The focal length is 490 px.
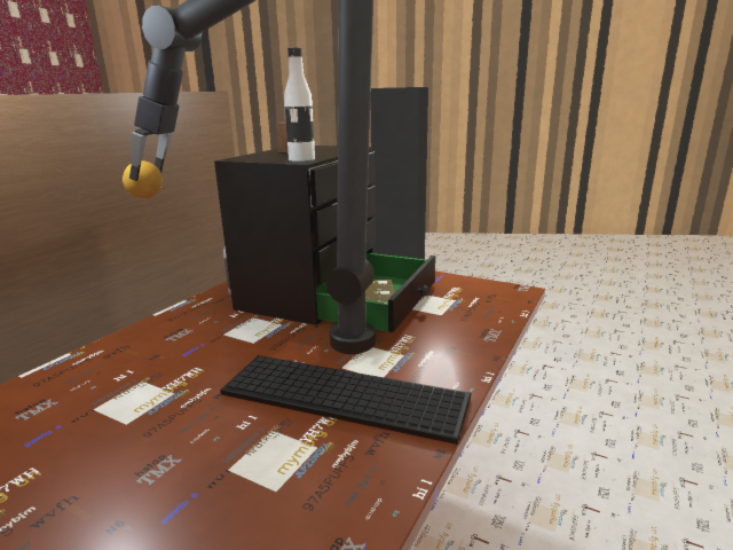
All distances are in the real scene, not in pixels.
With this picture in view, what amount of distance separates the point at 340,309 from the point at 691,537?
1.16 m

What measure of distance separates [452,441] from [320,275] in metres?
0.51

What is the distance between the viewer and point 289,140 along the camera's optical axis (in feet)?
3.60

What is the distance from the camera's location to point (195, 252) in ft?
5.45

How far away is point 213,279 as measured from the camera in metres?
1.75

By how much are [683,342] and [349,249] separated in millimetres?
2078

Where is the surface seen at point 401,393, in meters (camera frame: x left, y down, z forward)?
(-0.062, 0.209, 0.871)

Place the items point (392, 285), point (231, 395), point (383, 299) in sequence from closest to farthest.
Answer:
point (231, 395) < point (383, 299) < point (392, 285)

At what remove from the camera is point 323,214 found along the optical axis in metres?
1.11

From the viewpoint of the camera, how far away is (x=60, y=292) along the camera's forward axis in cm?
128.2

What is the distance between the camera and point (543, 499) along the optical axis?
4.797 ft

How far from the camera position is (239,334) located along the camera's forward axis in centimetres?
113.2

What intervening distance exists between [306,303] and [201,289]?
701 millimetres

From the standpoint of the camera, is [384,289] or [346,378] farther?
[384,289]

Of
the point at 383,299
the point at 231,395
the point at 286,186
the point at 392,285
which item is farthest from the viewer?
the point at 392,285

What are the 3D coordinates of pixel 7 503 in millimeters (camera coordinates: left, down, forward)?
(490, 312, 673)

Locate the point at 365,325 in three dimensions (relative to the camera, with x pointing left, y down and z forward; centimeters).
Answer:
(0.1, 11.0, 106.2)

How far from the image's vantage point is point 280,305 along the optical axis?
3.905 feet

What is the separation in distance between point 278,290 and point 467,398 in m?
0.53

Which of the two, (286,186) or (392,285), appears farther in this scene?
(392,285)

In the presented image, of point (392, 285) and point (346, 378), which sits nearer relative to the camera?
point (346, 378)

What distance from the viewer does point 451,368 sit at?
0.97 m

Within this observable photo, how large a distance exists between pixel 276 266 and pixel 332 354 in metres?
0.26
